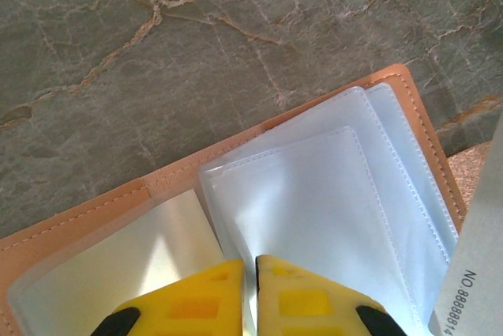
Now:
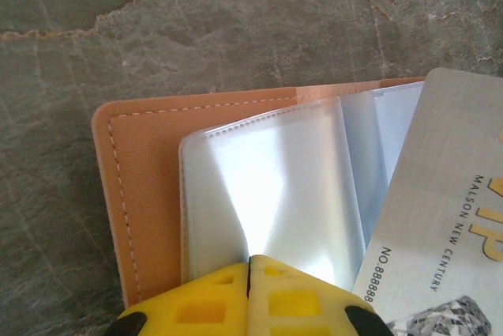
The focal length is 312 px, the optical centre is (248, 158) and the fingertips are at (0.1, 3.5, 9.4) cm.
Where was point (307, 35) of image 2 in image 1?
[172, 102]
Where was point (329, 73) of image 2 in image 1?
[207, 130]
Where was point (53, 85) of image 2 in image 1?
out of view
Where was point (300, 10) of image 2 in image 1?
[158, 81]
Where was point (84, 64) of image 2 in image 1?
out of view
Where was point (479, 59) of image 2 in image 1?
[441, 36]
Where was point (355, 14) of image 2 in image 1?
[228, 57]
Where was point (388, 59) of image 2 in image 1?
[285, 89]
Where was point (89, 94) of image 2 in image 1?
out of view
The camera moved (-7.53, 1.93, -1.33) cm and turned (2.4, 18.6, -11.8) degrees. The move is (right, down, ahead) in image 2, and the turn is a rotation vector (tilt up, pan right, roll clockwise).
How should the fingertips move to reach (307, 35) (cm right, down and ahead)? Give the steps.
Same point in image 1: (172, 102)
Lens distortion: small
Corrected for the turn = (172, 102) rotated by (-2.4, -18.6, 11.8) degrees = (67, 81)
Parallax in x = 67 - 307 = -240 px
Pixels from centre = 67 - 248 = -181 px
Depth = (focal length × move right - pixels from centre × move ahead) / parallax = (312 × (-7.53) - (-181) × (-1.33)) / (-240) = (-2349.36 - 240.73) / (-240) = -2590.09 / (-240) = 10.8 cm
Right of the camera = (x - centre x) × depth / focal length = (307 - 248) × 10.8 / 312 = 2.0 cm
Down from the camera = (y - centre y) × depth / focal length = (35 - 158) × 10.8 / 312 = -4.3 cm
Offset = (right, down, depth) - fingertips = (2.0, -4.3, 10.8) - (0.1, 3.5, 9.4) = (1.9, -7.8, 1.4) cm
Between the fingers? no
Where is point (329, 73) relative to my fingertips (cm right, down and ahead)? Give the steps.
Same point in image 1: (207, 130)
Lens distortion: small
Corrected for the turn = (207, 130) rotated by (-2.4, -18.6, 11.8) degrees = (103, 121)
Parallax in x = 103 - 329 = -226 px
Pixels from centre = 103 - 248 = -145 px
Depth = (focal length × move right - pixels from centre × move ahead) / parallax = (312 × (-7.53) - (-145) × (-1.33)) / (-226) = (-2349.36 - 192.85) / (-226) = -2542.21 / (-226) = 11.2 cm
Right of the camera = (x - centre x) × depth / focal length = (329 - 248) × 11.2 / 312 = 2.9 cm
Down from the camera = (y - centre y) × depth / focal length = (73 - 158) × 11.2 / 312 = -3.1 cm
Offset = (right, down, depth) - fingertips = (2.9, -3.1, 11.2) - (0.1, 3.5, 9.4) = (2.8, -6.6, 1.8) cm
Between the fingers? no
